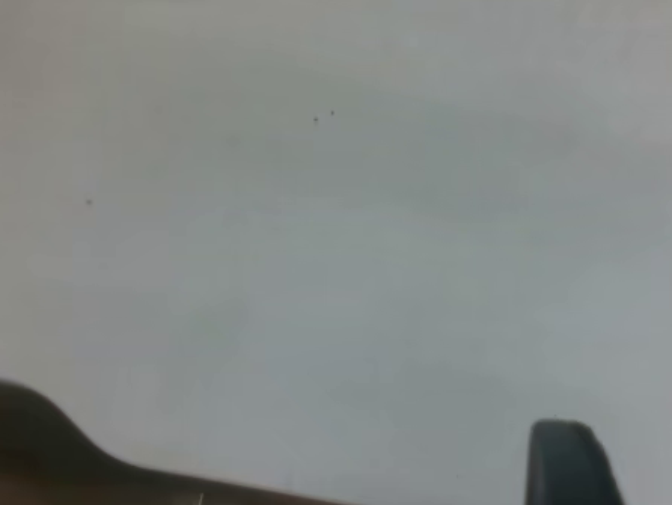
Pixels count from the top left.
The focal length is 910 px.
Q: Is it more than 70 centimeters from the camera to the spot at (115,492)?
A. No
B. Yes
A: A
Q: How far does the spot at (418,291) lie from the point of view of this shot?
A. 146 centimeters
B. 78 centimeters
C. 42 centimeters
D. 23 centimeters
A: C
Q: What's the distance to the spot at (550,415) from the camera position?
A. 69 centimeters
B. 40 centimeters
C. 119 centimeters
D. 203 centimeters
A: B
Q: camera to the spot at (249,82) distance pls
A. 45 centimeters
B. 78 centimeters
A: A
